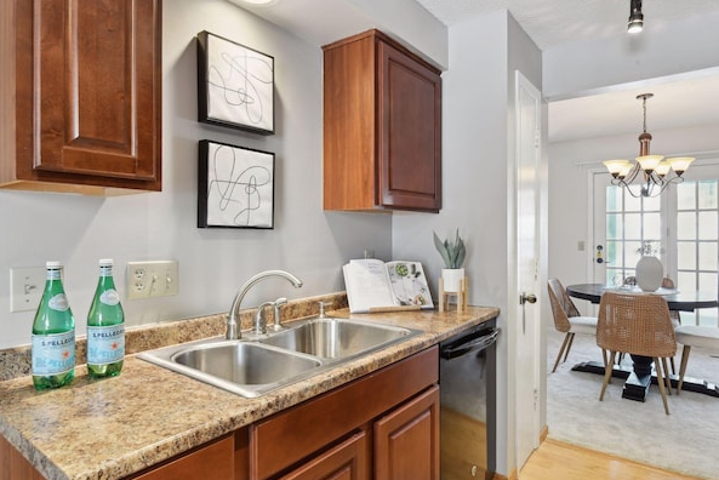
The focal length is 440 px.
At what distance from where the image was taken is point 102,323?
1.11 m

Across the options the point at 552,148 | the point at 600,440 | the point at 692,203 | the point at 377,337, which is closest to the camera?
the point at 377,337

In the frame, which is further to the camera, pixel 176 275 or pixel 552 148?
pixel 552 148

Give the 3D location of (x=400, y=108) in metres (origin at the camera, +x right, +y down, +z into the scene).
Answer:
(0.19, -0.61, 2.04)

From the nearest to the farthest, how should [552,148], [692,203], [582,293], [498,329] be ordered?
1. [498,329]
2. [582,293]
3. [692,203]
4. [552,148]

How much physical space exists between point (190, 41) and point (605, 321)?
3.15 metres

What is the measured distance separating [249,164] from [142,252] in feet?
1.71

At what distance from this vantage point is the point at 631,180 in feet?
16.2

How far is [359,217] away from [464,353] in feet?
2.90

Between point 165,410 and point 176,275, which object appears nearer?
point 165,410

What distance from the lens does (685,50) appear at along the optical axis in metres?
2.20

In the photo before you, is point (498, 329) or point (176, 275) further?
point (498, 329)

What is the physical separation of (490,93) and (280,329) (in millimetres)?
1516

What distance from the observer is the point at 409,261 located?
2447mm

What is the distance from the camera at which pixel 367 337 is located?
5.97 feet

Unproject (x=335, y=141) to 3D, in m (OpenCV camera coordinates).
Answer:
(-0.11, -0.46, 2.05)

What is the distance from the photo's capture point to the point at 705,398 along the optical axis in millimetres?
3265

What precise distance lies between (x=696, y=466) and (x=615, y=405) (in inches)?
31.4

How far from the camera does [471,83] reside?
2248 millimetres

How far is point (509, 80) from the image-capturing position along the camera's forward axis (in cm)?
217

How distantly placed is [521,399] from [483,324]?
1.96 feet

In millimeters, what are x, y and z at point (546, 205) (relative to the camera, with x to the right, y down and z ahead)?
(1150, -214, 2697)

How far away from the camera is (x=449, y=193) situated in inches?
91.9
